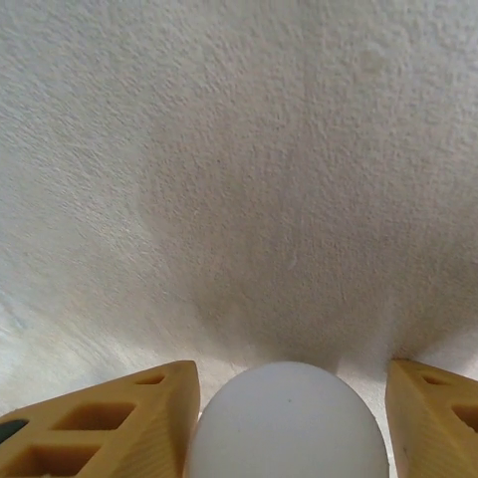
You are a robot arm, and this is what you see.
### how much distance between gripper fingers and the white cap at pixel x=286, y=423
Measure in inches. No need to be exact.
1 inch

